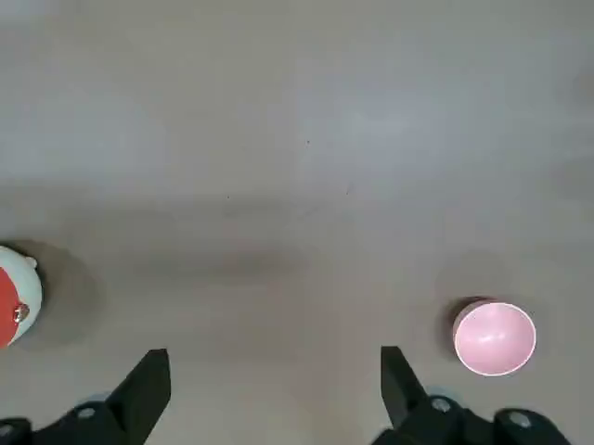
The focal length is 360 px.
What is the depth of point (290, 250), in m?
0.594
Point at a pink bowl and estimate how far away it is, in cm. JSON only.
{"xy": [494, 331], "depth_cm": 58.4}
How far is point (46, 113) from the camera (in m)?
0.579
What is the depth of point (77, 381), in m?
0.656
